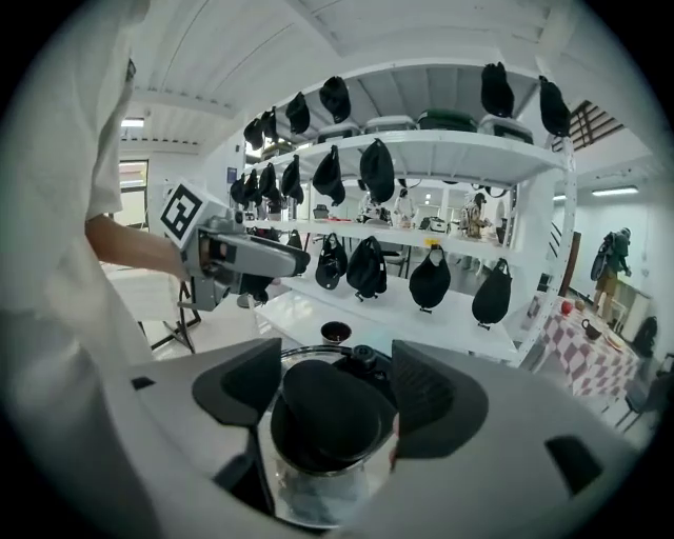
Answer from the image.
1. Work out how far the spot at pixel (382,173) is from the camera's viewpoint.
53.5cm
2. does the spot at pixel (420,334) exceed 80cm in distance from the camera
No
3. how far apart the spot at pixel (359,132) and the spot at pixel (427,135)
51.4cm
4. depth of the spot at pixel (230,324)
139.1cm
